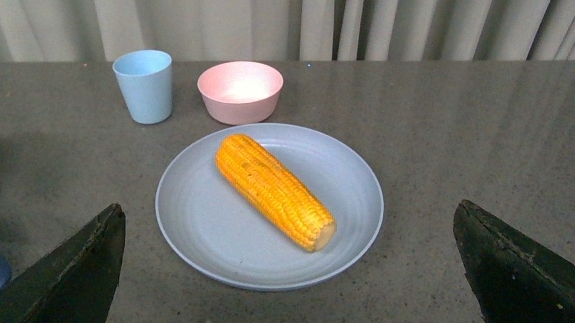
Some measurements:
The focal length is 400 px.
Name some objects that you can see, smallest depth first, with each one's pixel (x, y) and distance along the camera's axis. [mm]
yellow corn cob: [256, 173], 387 mm
light gray plate: [207, 223], 390 mm
light blue cup: [144, 77], 494 mm
pink bowl: [236, 92], 603 mm

